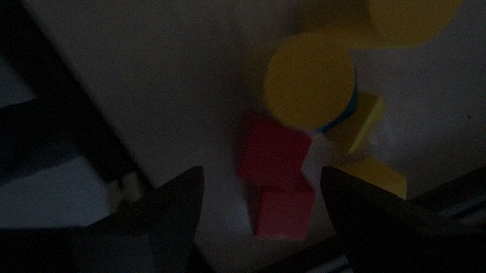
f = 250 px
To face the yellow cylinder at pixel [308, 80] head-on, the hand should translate twelve millimetres to the right and forty-five millimetres up.
